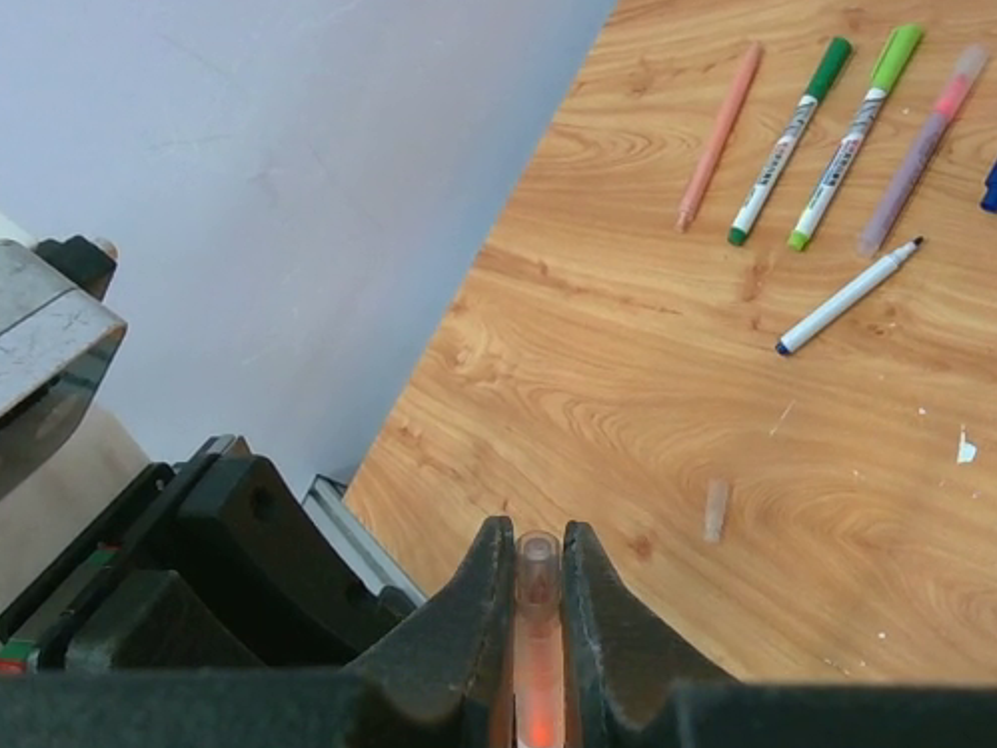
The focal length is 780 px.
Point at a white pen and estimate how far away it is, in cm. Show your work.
Pixel: (894, 261)
Edge pixels: (778, 351), (922, 237)
Size in pixels = √((922 − 778)² + (351 − 237)²) = 184 px
True size ≈ 8.7 cm
Depth = focal length × true size ÷ size in pixels = 780 × 8.7 ÷ 184 = 36.9 cm
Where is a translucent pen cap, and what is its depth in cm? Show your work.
Pixel: (974, 61)
Edge pixels: (941, 113), (981, 46)
Size in pixels = √((981 − 941)² + (113 − 46)²) = 78 px
True size ≈ 4.0 cm
Depth = focal length × true size ÷ size in pixels = 780 × 4.0 ÷ 78 = 40.0 cm
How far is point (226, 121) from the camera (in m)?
0.617
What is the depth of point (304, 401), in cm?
72.3
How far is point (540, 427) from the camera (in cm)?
54.4
